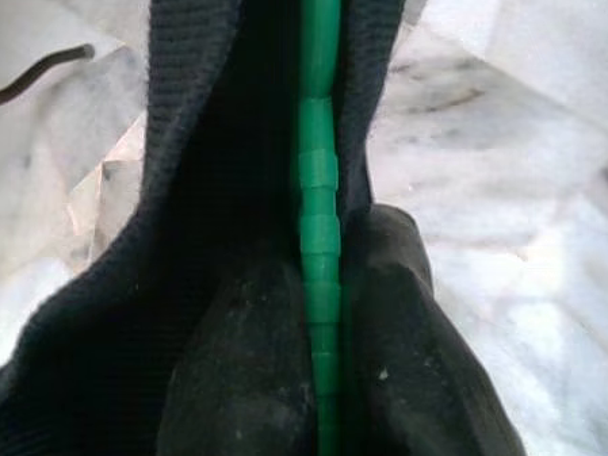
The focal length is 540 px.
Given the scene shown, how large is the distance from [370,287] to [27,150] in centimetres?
88.3

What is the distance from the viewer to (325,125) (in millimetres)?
73

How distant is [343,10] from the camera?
0.068 m

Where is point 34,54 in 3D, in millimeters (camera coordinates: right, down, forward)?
(-460, -296, 887)

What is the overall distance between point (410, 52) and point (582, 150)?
0.273m

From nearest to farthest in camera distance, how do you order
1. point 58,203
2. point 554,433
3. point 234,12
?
point 234,12
point 554,433
point 58,203

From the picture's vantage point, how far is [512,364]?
0.627 m

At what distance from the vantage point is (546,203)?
27.14 inches

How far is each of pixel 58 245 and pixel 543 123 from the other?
0.688 meters

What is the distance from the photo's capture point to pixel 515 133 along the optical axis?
0.732 m

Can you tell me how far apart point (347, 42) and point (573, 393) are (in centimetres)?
64.1

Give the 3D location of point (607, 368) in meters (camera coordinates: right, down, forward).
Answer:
(0.328, 0.153, 0.612)

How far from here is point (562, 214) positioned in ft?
2.238

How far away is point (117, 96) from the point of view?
83.3 cm

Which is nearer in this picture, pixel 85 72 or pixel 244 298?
pixel 244 298

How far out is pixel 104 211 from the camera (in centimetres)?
76.9

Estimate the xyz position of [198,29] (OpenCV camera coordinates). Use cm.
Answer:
(-1.3, -2.4, 6.3)

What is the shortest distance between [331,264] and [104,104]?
2.778 feet

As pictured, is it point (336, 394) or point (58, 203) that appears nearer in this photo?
point (336, 394)

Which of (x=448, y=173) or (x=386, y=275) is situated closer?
(x=386, y=275)

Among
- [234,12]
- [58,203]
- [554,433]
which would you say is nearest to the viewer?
[234,12]

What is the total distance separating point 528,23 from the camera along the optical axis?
800 millimetres

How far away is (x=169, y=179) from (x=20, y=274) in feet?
2.582
